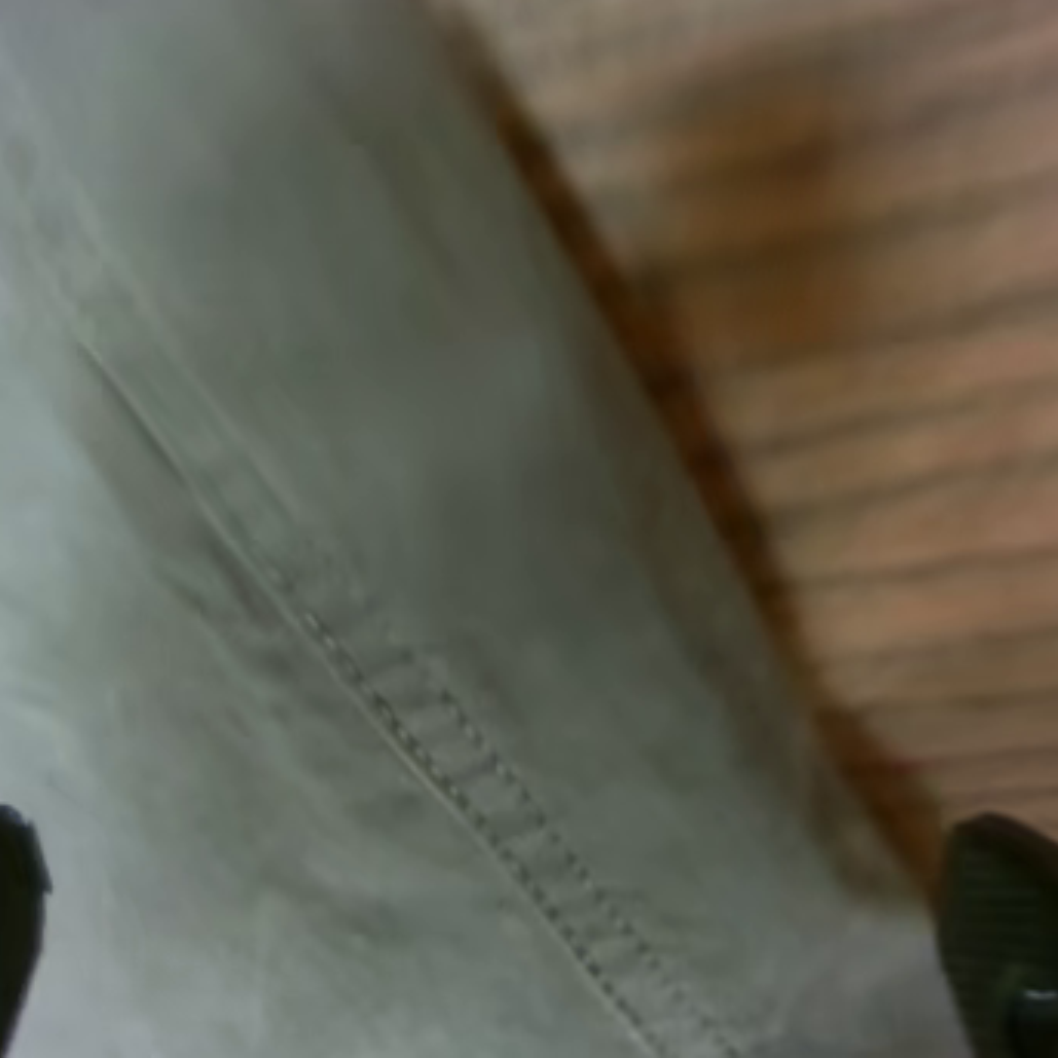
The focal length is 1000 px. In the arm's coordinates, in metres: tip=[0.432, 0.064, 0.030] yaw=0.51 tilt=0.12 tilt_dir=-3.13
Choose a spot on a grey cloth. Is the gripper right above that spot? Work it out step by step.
Grey cloth: at (103, 488)
Going straight down, the gripper lands at: (517, 674)
Error right in the image ≈ -0.053 m
Error up in the image ≈ 0.022 m
Image right, in the arm's axes = (cos(yaw), sin(yaw)) = (cos(0.51), sin(0.51)) = (0.873, 0.488)
Image up, in the arm's axes = (-sin(yaw), cos(yaw)) = (-0.488, 0.873)
Move = error right × image right + error up × image up = -0.053 × (0.873, 0.488) + 0.022 × (-0.488, 0.873) = (-0.057, -0.007) m
Goal = tip + move = (0.432, 0.064) + (-0.057, -0.007) = (0.375, 0.057) m
Length of the move = √((-0.057)² + (-0.007)²) = 0.057 m
Lined up (within 0.02 m)? 0.057 ≥ 0.02, so no
